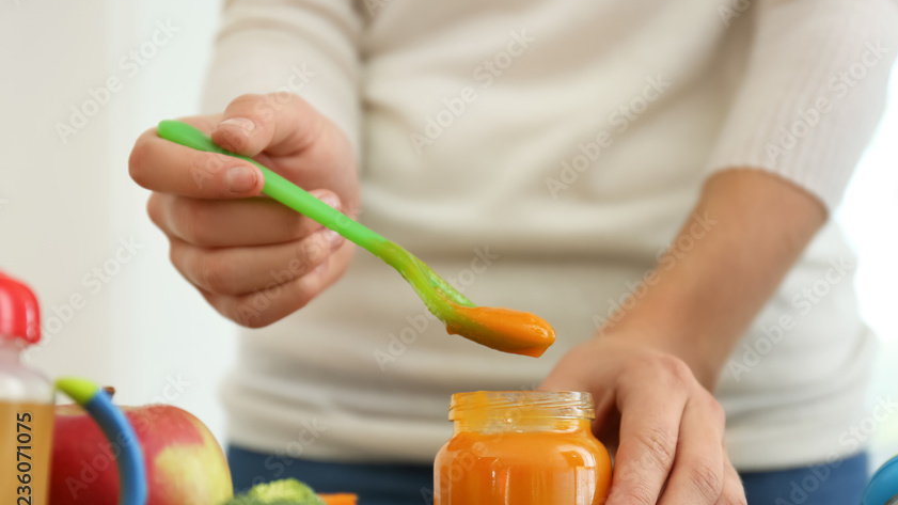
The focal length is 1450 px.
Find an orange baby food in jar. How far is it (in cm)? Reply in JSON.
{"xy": [525, 498], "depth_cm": 48.7}
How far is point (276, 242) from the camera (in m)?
0.593
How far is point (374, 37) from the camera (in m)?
0.793
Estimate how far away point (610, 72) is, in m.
0.763
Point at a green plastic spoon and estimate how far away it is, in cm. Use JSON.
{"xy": [394, 255], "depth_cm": 53.8}
